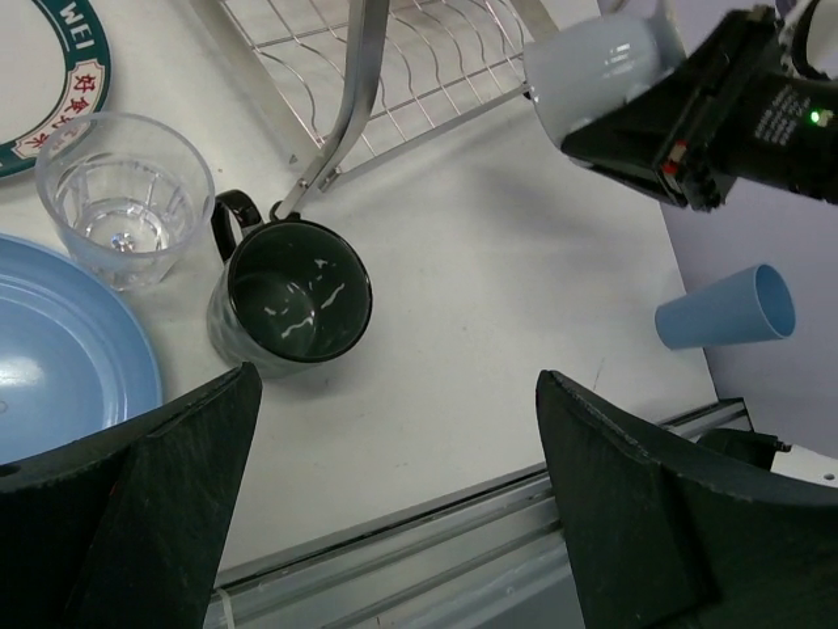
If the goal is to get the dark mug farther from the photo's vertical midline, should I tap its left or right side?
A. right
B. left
A

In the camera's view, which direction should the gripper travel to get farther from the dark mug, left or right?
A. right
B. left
A

